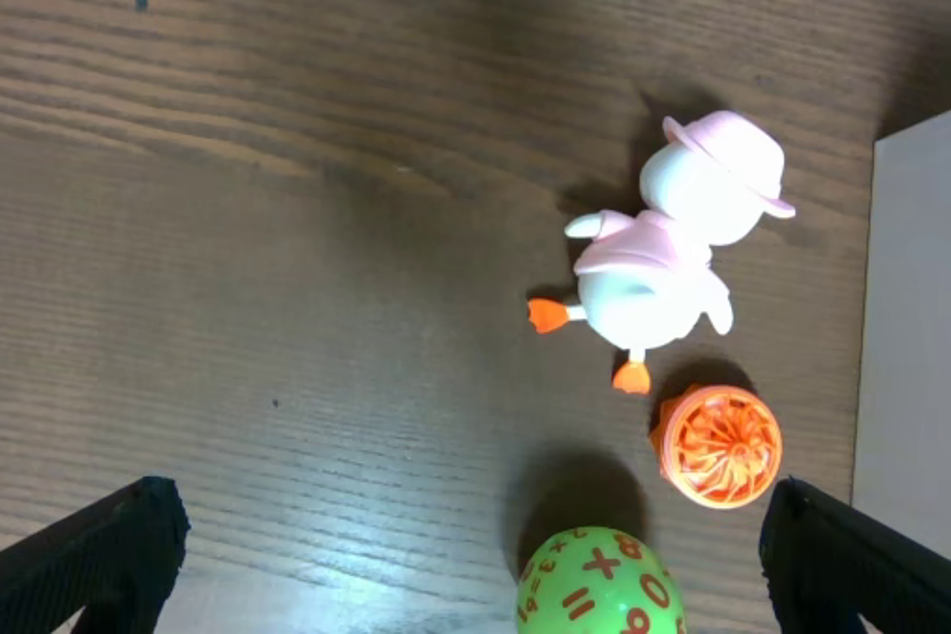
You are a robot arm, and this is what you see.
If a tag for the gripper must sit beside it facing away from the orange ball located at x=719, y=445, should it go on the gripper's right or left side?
left
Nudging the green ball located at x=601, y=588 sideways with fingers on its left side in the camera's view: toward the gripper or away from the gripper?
away from the gripper
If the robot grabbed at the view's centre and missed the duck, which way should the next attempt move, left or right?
right
